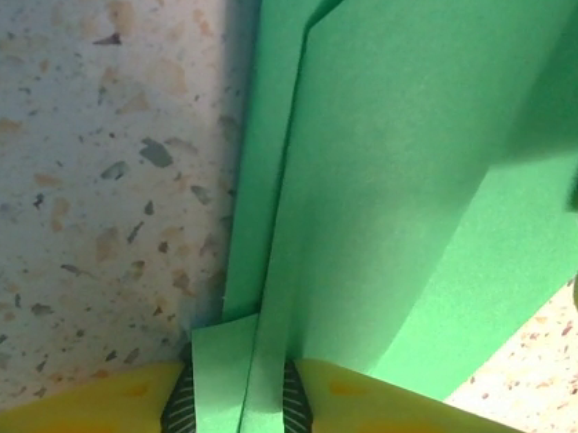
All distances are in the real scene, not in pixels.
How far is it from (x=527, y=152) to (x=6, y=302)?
0.091 meters

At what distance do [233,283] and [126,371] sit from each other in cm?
2.3

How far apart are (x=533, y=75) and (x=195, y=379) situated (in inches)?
3.01

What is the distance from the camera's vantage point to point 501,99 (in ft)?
0.305

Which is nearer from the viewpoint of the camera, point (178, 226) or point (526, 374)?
point (178, 226)

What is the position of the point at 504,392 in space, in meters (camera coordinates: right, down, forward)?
(0.052, 0.043, 0.140)

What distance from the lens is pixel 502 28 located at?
0.086m

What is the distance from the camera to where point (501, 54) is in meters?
0.088

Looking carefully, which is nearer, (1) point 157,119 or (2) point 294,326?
(1) point 157,119

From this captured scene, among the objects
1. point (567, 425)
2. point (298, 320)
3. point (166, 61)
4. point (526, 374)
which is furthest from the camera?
point (567, 425)

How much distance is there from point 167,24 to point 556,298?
0.361 ft

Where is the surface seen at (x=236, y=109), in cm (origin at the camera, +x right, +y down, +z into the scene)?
(-0.7, -1.5, 7.3)

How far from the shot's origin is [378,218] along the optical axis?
0.092 m

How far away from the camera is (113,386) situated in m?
0.076

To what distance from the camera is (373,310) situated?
4.02 inches

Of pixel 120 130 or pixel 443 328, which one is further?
pixel 443 328

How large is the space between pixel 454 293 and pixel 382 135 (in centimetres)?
4.3

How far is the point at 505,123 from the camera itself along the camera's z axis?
9.6cm

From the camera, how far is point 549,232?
117mm

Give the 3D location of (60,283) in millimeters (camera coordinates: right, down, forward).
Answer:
(-32, 9, 73)

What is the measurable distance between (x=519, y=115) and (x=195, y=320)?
0.215 feet

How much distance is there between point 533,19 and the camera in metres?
0.088

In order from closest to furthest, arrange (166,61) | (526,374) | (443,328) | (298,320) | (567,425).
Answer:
(166,61)
(298,320)
(443,328)
(526,374)
(567,425)
